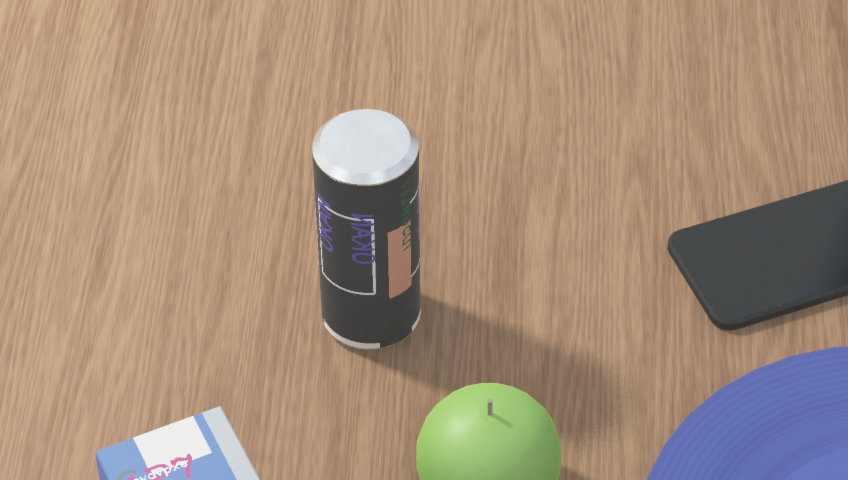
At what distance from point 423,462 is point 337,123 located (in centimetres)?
17.5

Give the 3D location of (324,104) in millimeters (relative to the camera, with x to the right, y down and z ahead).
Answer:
(-58, -79, 1385)

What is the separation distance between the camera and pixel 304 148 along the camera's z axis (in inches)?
53.55

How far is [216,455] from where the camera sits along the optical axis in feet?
3.682

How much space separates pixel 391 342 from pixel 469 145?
0.160 metres

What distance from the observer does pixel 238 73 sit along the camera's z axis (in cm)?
140.3

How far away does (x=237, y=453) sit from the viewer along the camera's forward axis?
1.123 meters

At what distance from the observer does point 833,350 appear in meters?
1.235

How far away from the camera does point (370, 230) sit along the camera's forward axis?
3.885 feet

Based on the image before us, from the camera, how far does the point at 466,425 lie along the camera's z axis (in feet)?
3.743

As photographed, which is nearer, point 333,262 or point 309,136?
point 333,262

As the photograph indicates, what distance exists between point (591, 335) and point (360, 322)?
0.126 metres

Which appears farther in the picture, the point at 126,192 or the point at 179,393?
the point at 126,192

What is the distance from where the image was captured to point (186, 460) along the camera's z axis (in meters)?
1.120

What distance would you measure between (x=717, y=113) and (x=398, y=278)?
261 mm

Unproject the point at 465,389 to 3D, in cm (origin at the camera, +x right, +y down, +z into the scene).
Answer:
(2.0, 7.3, 116.3)

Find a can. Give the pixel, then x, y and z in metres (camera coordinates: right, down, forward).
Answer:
(368,227), at (-0.028, -0.006, 1.182)

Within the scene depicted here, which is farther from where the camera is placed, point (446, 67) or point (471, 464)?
point (446, 67)
